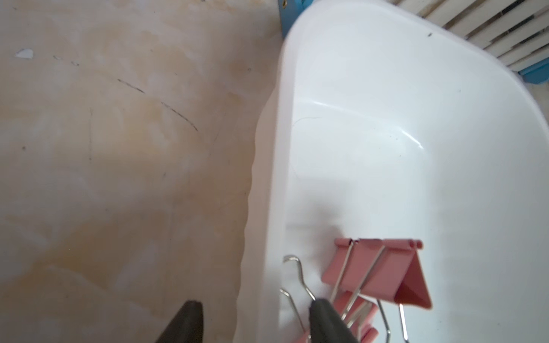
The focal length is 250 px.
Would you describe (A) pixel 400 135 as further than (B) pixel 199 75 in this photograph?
Yes

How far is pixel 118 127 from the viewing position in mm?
121

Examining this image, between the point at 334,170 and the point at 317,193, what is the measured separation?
0.019 m

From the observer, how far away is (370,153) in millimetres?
180

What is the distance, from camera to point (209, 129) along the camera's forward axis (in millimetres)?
141

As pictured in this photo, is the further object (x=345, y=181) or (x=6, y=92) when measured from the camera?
(x=345, y=181)

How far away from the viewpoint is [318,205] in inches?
6.10

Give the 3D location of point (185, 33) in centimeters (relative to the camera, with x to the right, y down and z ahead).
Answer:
(-5.4, -7.8, 14.8)

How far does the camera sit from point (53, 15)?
0.120 m

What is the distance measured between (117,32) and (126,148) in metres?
0.063

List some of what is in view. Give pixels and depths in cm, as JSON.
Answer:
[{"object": "pink clip", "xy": [381, 272], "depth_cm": 11.7}]

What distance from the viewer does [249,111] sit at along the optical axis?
15.4 cm

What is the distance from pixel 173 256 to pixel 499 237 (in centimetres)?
18.9

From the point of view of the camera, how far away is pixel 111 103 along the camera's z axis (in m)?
0.122

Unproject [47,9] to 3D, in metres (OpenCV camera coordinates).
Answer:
(-0.117, -0.078, 0.120)

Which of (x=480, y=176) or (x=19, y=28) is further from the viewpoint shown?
(x=480, y=176)

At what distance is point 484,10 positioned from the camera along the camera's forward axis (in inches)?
7.87

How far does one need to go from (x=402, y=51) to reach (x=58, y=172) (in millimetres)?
178
